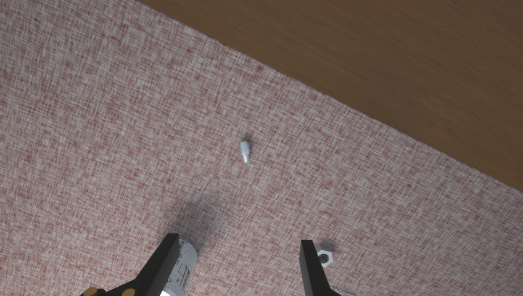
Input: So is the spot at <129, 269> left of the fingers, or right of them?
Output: left
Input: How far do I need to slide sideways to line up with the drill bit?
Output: right by 16.2 cm
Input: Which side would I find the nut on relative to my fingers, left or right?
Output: right
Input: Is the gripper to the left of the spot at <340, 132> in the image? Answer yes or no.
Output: yes
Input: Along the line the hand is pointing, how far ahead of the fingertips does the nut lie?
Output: 25.8 cm
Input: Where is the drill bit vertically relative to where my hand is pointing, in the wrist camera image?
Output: down by 29.7 cm
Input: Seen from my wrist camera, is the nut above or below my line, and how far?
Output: down by 21.1 cm
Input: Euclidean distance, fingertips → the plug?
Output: 25.0 cm
